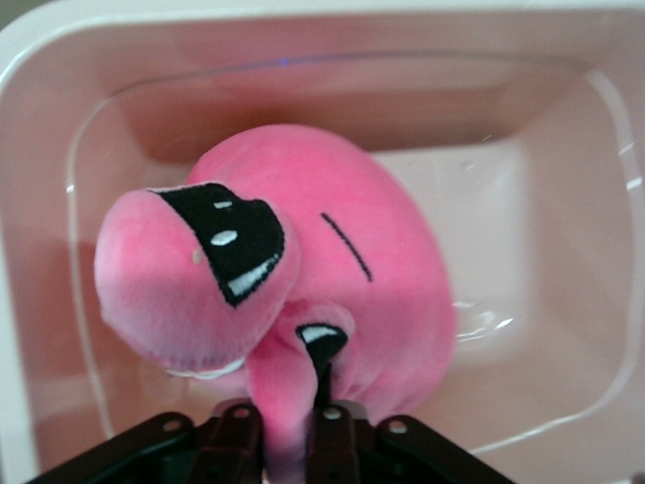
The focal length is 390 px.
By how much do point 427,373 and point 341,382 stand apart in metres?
0.07

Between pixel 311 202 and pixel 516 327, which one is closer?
pixel 311 202

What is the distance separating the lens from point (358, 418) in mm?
123

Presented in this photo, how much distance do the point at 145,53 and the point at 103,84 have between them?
2.8 cm

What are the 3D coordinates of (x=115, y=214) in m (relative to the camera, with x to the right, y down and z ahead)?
(-0.061, -0.009, 0.113)

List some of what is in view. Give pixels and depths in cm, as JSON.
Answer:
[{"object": "box floor", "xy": [549, 232], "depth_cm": 29.0}, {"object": "toy", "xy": [373, 252], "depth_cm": 16.9}]

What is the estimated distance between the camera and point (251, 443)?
0.10 metres

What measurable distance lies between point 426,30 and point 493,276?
212 millimetres

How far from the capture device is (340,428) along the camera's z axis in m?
0.11

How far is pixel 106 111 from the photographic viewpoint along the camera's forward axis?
191mm

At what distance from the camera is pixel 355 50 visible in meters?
0.18

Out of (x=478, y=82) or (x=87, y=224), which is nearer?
(x=87, y=224)

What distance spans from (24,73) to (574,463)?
1.025 ft

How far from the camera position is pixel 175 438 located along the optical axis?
106 mm

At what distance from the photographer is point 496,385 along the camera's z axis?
283 millimetres

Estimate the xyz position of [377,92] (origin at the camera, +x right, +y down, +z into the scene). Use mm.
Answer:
(33, -94, 243)

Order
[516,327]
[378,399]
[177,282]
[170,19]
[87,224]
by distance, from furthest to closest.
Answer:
1. [516,327]
2. [87,224]
3. [378,399]
4. [170,19]
5. [177,282]

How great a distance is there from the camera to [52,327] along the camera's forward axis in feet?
0.54
